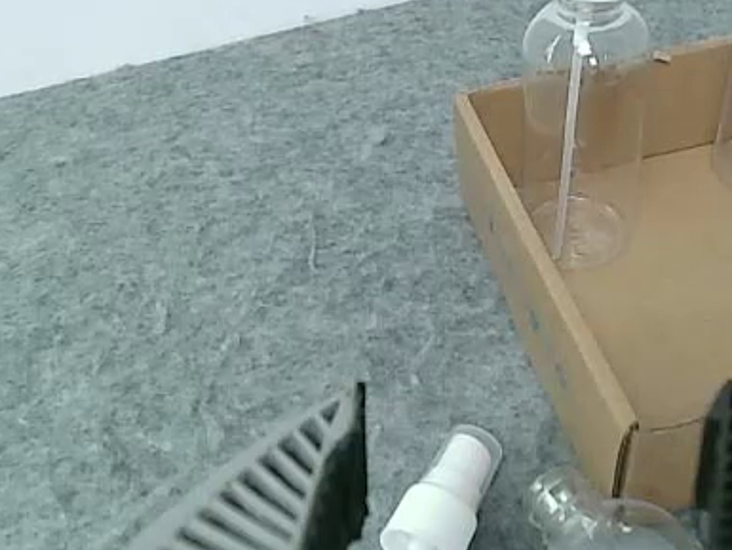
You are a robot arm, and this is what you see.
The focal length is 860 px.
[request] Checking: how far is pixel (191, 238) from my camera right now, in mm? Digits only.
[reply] 373
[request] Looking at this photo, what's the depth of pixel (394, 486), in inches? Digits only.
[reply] 11.1
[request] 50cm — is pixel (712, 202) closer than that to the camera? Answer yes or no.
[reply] yes
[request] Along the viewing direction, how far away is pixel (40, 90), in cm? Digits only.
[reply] 46.9
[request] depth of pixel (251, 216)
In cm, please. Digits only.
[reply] 37.7
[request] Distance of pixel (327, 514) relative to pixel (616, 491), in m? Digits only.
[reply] 0.172
